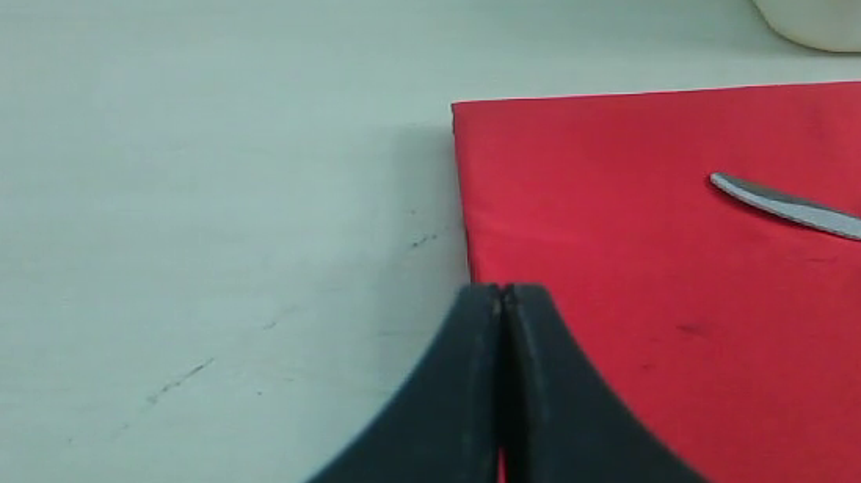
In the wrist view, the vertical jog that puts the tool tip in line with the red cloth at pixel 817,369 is 119 mm down.
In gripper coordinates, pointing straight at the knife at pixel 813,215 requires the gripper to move down.
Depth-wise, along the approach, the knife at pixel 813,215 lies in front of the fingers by 224 mm.
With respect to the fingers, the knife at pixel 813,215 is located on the right.
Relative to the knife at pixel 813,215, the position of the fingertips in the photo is lower.
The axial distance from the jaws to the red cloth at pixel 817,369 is 149 mm.
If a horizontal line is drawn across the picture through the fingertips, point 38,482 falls below it.
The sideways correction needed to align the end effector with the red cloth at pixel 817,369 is 121 mm right.
